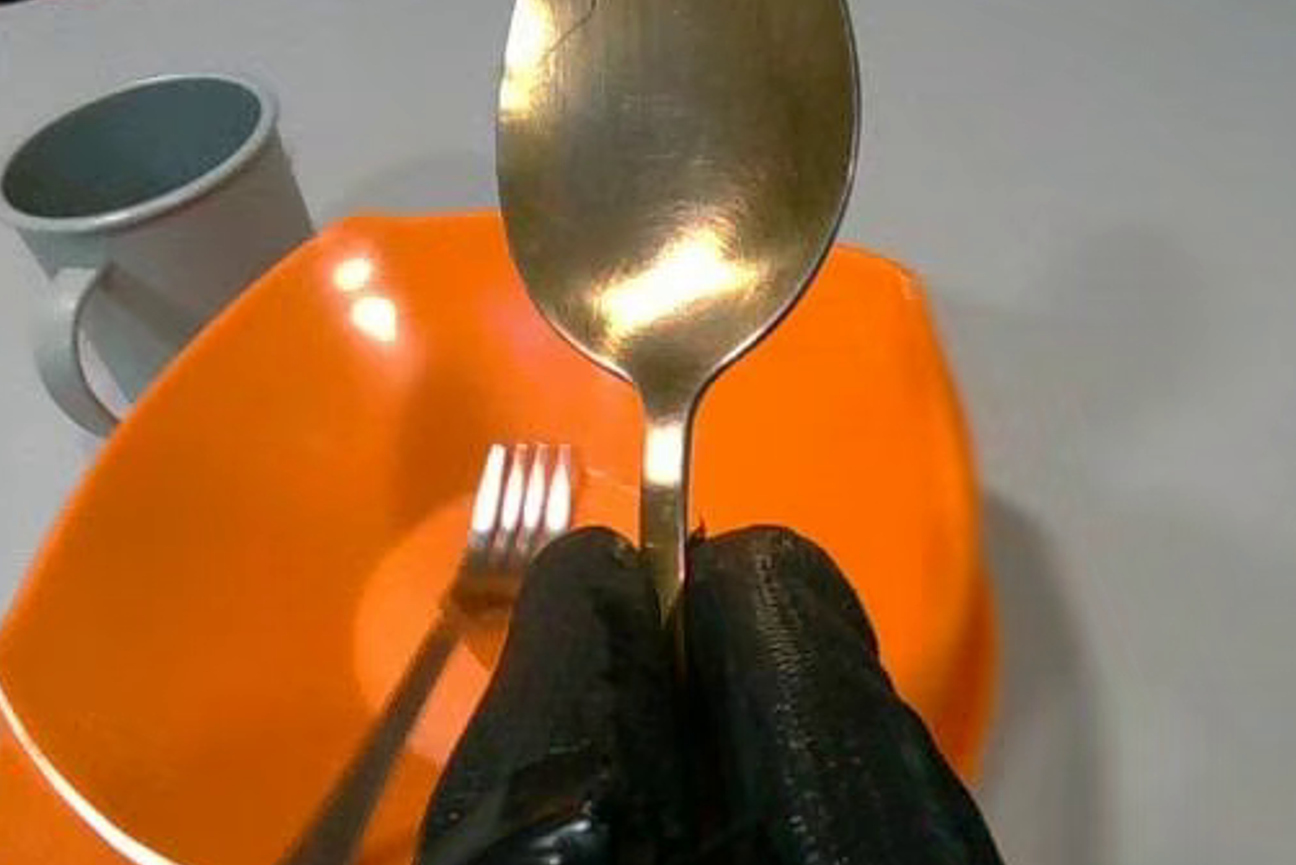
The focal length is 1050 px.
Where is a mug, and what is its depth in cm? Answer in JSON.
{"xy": [145, 246], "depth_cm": 27.0}
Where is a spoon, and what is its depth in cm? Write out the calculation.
Pixel: (680, 94)
Endpoints: (512, 251), (824, 251)
Span in pixels = 824 - 512 = 312 px
Physical span ≈ 3.6 cm
Distance = focal length · physical span / span in pixels = 1050 · 3.6 / 312 = 12.1 cm
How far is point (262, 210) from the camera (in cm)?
29.3
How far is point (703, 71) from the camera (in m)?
0.115
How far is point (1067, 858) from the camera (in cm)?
21.0
